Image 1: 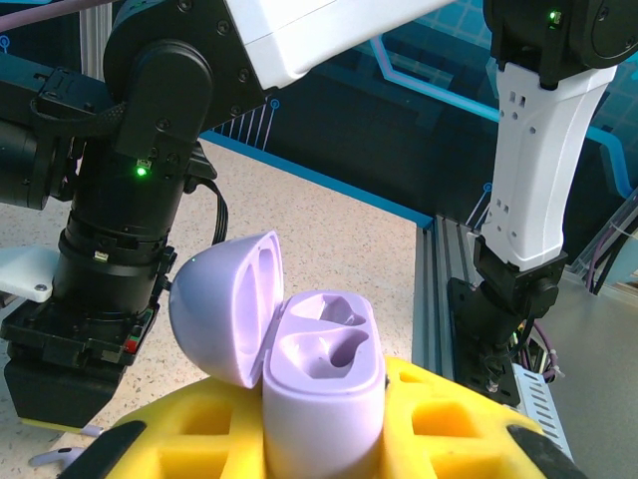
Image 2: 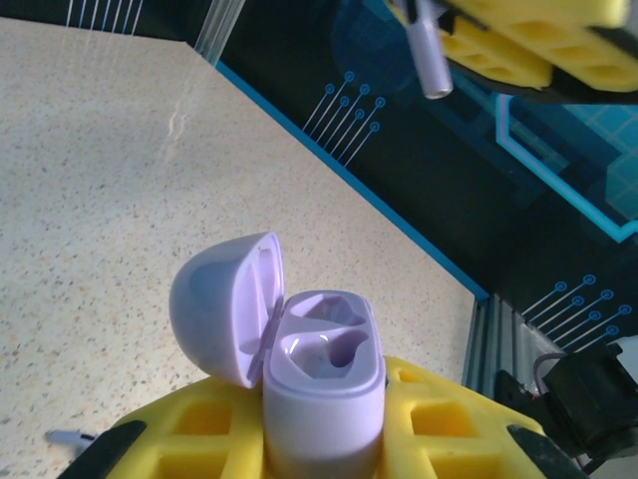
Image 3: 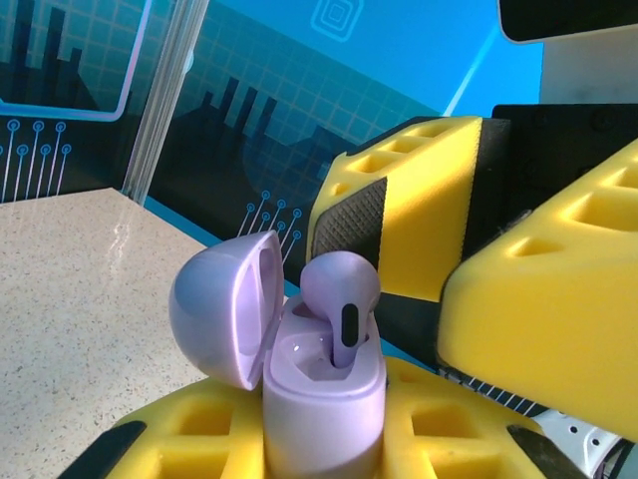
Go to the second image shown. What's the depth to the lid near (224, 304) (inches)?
The lid near (224, 304) sits about 2.4in away.
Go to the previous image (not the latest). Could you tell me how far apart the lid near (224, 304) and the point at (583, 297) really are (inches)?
approx 29.7in
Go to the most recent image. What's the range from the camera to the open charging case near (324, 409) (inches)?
The camera is 2.2in from the open charging case near (324, 409).
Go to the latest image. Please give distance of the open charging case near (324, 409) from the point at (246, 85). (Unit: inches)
~29.6in
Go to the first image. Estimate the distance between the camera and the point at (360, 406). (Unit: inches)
It's about 2.2in away.
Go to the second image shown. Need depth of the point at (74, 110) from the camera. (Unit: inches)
16.5in from the camera.
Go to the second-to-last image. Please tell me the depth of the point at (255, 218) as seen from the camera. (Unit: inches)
I'd estimate 18.4in.
